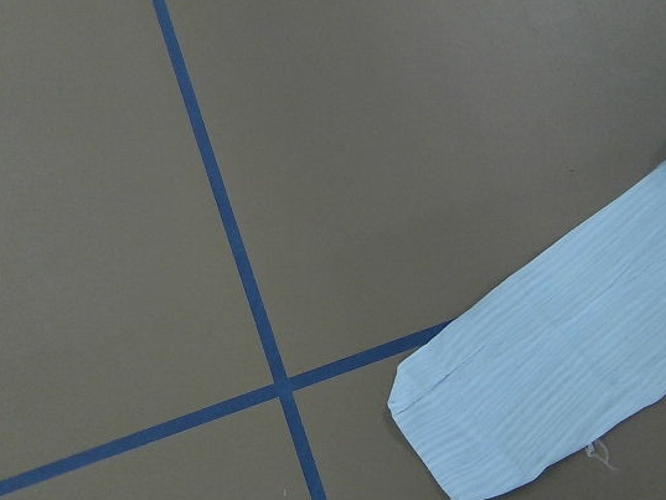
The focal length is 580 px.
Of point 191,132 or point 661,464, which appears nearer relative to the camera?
point 661,464

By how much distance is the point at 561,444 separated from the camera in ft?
1.267

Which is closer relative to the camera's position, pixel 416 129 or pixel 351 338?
pixel 351 338

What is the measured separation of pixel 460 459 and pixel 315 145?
25.2cm

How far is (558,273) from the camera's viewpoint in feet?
1.366

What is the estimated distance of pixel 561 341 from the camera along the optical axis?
15.89 inches

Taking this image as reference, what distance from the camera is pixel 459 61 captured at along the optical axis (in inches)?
18.23

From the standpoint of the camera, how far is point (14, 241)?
1.437ft

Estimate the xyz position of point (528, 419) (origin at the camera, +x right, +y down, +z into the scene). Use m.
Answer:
(0.134, 0.116, 0.391)

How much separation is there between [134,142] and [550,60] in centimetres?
33.4

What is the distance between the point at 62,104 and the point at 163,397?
24.8cm

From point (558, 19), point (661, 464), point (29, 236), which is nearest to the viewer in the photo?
point (661, 464)

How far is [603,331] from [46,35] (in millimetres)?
493

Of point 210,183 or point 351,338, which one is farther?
point 210,183

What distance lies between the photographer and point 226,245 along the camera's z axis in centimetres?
43.2

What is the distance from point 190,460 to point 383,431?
13.5 cm

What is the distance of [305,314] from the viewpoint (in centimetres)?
41.7

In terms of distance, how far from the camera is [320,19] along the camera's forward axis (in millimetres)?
477

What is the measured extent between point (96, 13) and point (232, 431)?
357 mm

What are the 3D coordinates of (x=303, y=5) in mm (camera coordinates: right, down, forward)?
(-24, -201, 480)

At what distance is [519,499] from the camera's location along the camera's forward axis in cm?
38.1

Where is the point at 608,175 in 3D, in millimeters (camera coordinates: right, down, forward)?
(207, -56, 436)

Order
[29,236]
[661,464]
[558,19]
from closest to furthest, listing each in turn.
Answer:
[661,464]
[29,236]
[558,19]
